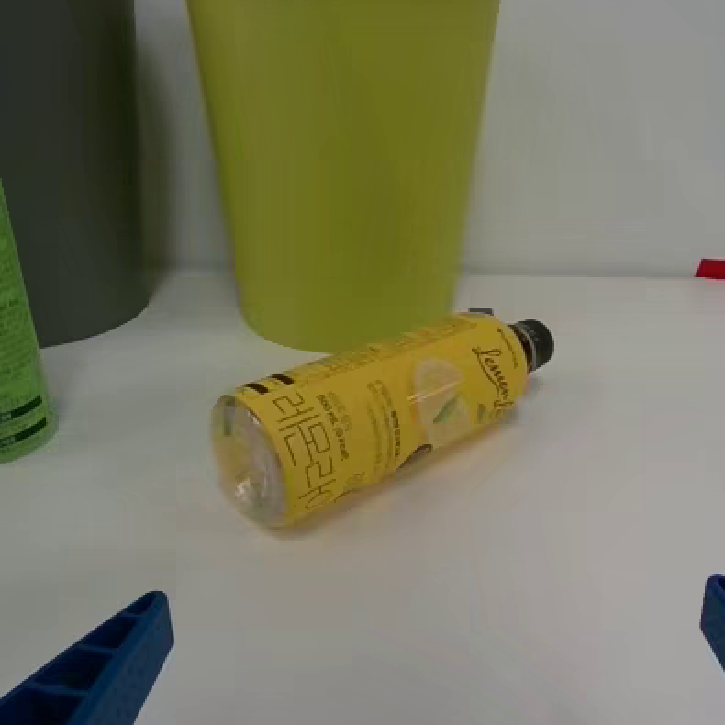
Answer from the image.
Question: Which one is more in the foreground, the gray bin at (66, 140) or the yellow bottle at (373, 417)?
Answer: The yellow bottle

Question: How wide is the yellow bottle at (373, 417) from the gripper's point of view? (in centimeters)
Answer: 5.9 cm

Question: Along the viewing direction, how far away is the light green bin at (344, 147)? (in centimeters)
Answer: 41.4 cm

